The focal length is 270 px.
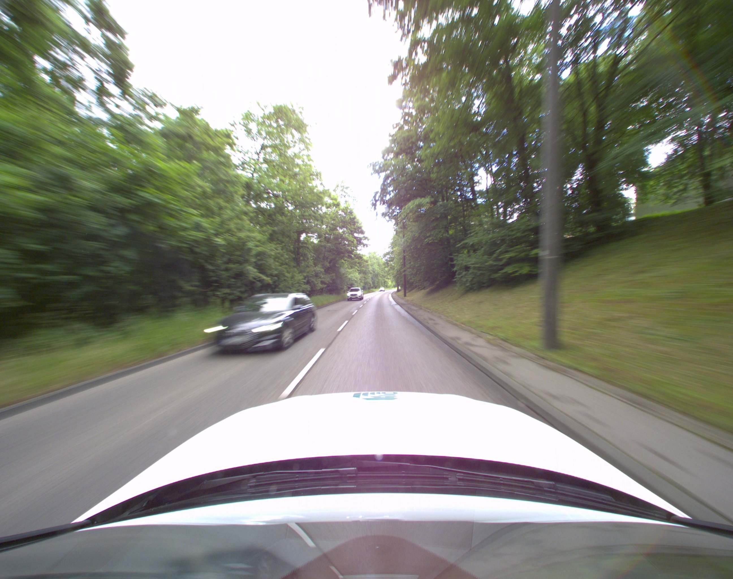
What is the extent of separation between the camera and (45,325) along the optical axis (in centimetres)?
685

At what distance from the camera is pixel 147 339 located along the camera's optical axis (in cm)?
614

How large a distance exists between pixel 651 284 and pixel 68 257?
41.6 feet

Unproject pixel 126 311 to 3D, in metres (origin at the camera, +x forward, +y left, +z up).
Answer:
(10.04, 8.96, -0.84)

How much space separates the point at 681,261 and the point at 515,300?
430 cm

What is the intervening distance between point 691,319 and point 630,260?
15.0 feet

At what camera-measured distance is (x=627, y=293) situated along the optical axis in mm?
6314

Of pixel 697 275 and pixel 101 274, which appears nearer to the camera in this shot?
pixel 697 275

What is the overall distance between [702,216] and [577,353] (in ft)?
30.7

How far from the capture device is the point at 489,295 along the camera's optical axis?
13.3m

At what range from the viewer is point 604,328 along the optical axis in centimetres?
550

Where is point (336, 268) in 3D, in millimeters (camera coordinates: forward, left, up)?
(42878, 5542, 2993)

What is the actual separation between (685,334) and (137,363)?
31.9 feet

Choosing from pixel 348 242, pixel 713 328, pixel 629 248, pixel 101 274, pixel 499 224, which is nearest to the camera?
pixel 713 328

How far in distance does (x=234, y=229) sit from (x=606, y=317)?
12.2 metres

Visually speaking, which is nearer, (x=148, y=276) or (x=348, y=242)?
(x=148, y=276)

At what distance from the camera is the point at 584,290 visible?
25.3 ft

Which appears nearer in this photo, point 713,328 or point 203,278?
point 713,328

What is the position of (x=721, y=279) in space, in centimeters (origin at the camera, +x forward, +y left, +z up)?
(501, -640, 15)

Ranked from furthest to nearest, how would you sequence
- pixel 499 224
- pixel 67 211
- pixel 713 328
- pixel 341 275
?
pixel 341 275 > pixel 499 224 > pixel 67 211 > pixel 713 328

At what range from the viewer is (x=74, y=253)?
595 cm

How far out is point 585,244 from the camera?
1321cm

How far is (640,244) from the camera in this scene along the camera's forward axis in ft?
30.0
